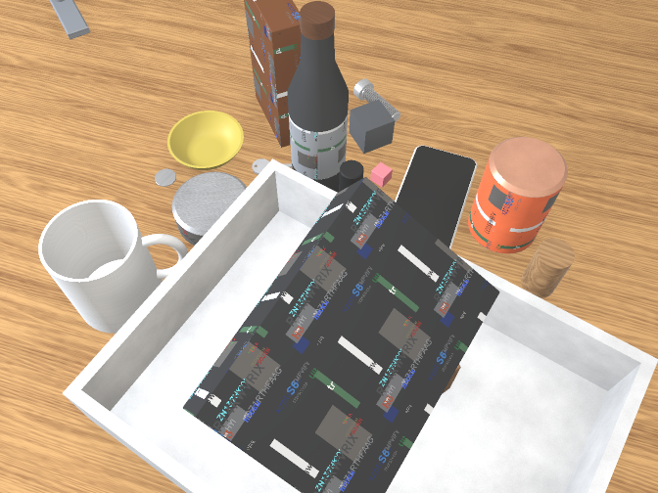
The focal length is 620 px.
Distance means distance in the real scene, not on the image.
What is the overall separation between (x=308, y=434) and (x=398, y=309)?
0.12 meters

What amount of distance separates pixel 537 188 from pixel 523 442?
232mm

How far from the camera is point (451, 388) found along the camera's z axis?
59.2 cm

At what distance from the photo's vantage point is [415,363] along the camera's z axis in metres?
0.49

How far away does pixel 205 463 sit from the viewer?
553 millimetres

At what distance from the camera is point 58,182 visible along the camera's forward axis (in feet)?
2.37

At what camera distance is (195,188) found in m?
0.67

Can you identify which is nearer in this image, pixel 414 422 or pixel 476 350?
pixel 414 422

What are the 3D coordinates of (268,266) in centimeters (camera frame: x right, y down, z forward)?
(-6.4, 2.1, 66.0)

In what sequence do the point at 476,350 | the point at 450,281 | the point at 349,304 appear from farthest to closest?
1. the point at 476,350
2. the point at 450,281
3. the point at 349,304

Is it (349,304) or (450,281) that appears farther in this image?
(450,281)

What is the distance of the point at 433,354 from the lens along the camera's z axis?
1.631ft

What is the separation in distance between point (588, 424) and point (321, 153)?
361mm

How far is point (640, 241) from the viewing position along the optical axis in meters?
0.69

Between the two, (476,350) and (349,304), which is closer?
(349,304)

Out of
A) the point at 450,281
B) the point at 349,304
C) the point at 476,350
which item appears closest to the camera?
the point at 349,304

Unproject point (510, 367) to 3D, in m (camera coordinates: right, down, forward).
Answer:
(0.174, 0.116, 0.604)

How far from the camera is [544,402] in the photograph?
23.08 inches

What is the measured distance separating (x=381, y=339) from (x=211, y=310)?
0.721 ft

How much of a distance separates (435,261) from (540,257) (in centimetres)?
14.8

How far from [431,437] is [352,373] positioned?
0.479ft

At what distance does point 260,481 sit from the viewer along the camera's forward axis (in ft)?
1.79

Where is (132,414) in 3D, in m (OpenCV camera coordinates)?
(-0.183, 0.156, 0.575)
